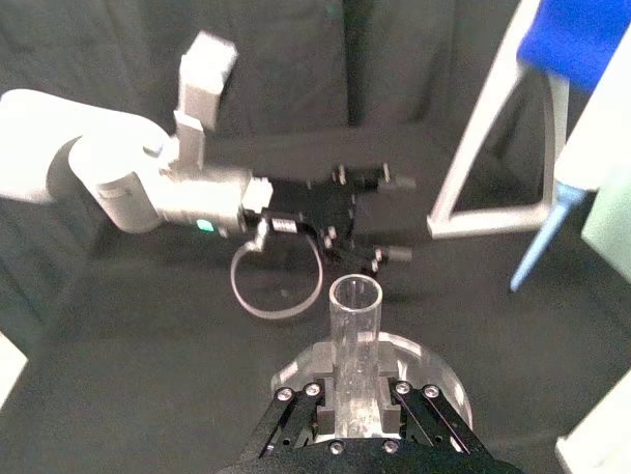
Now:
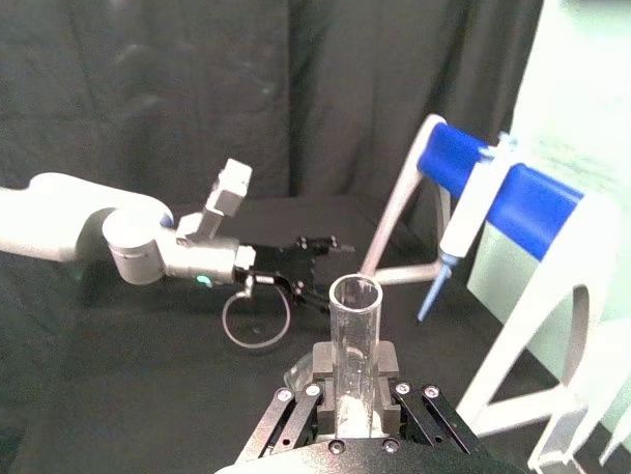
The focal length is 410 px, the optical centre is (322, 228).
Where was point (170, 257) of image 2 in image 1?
[157, 196]
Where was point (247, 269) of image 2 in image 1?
[259, 212]
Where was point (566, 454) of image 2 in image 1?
out of view
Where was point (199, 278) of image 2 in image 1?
[200, 224]
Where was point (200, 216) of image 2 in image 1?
[180, 135]
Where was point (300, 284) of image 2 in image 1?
[332, 234]
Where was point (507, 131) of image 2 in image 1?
out of view
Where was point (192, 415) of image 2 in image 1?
[187, 403]
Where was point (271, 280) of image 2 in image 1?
[294, 228]
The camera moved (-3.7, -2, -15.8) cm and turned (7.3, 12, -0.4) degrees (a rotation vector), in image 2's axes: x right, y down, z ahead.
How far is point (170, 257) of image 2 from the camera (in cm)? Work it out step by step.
Match in image 1: (157, 196)
Lens distortion: small
With the camera's turn undone = (157, 196) rotated by (-7.3, -12, 0.4) degrees = (47, 246)
Parallax in x = 47 - 170 = -123 px
Pixels from centre = 47 - 322 = -275 px
Depth = (focal length × move right - pixels from centre × move ahead) / parallax = (410 × (-3.7) - (-275) × (-15.8)) / (-123) = (-1517 - 4345) / (-123) = -5862 / (-123) = 47.7 cm
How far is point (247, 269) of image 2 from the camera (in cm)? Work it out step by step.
Match in image 1: (259, 212)
Lens distortion: small
With the camera's turn undone = (259, 212) rotated by (-7.3, -12, 0.4) degrees = (166, 264)
Parallax in x = 166 - 247 = -81 px
Pixels from centre = 166 - 322 = -156 px
Depth = (focal length × move right - pixels from centre × move ahead) / parallax = (410 × (-3.7) - (-156) × (-15.8)) / (-81) = (-1517 - 2464.8) / (-81) = -3981.8 / (-81) = 49.2 cm
